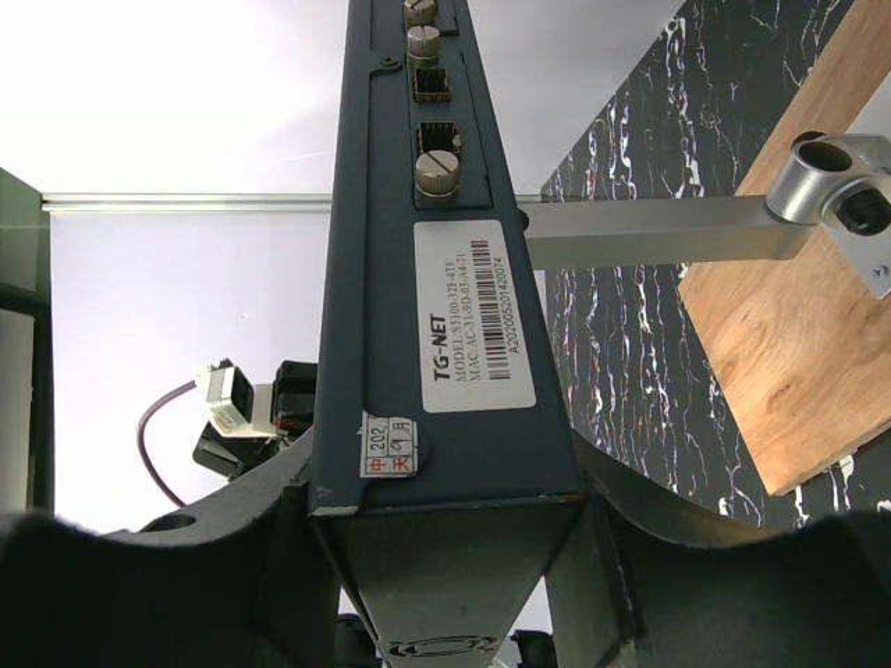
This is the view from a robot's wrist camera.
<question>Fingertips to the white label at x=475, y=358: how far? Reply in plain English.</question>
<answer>51 millimetres from the fingertips.</answer>
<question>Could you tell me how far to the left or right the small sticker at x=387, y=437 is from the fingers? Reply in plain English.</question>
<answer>About 9 millimetres to the left.</answer>
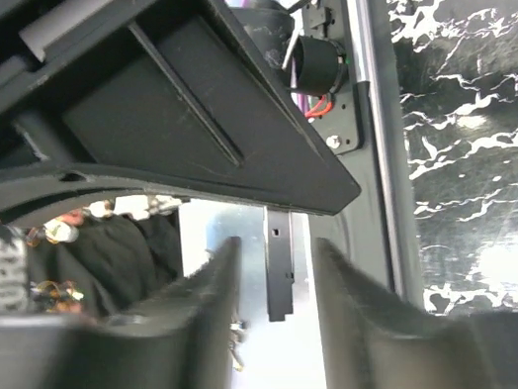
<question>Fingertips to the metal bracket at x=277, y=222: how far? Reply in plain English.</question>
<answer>27 millimetres from the fingertips.</answer>
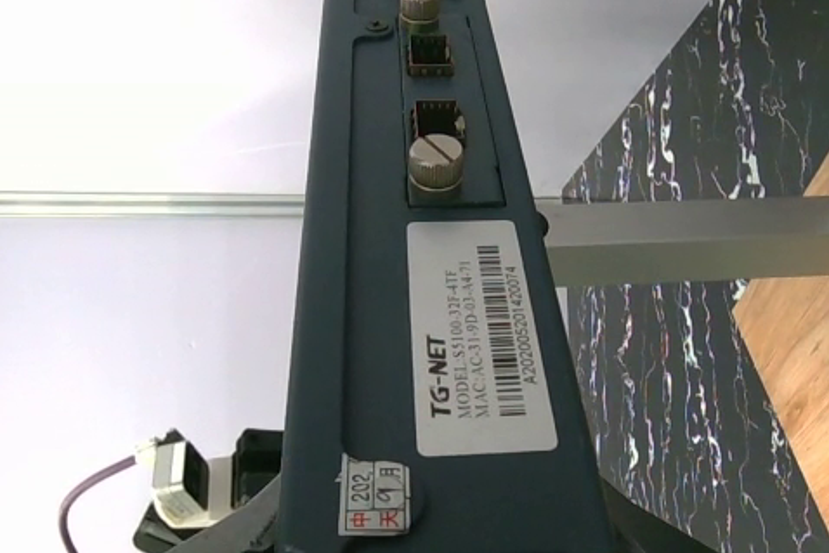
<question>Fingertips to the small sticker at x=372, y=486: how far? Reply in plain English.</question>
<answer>60 millimetres from the fingertips.</answer>
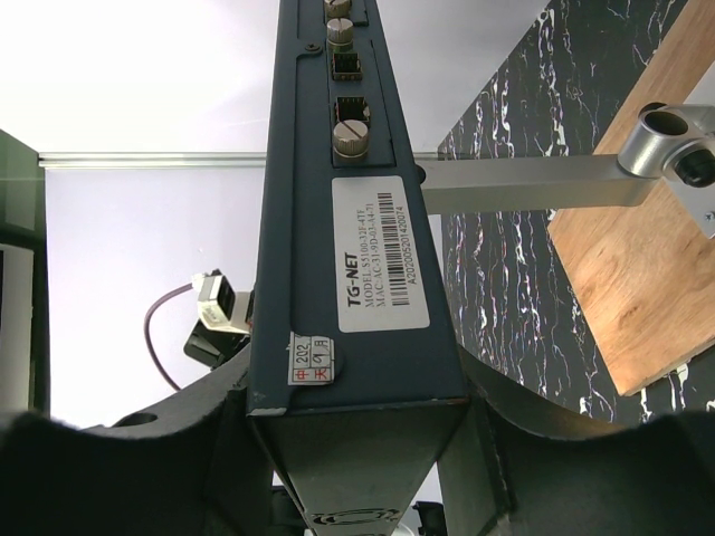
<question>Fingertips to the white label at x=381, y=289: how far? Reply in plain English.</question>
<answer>51 millimetres from the fingertips.</answer>
